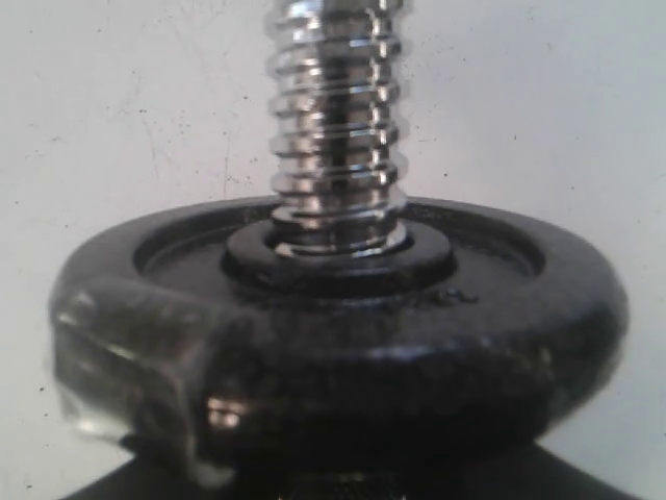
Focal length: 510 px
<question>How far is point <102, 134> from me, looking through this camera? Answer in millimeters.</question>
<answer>152 millimeters</answer>
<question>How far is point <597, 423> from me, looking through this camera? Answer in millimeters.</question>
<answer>188 millimeters</answer>
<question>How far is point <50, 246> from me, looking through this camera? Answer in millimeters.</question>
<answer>153 millimeters</answer>
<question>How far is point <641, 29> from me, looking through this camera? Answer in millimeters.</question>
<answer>190 millimeters</answer>
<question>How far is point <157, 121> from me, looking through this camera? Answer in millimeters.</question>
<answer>154 millimeters</answer>
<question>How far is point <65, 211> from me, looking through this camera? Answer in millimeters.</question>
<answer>152 millimeters</answer>
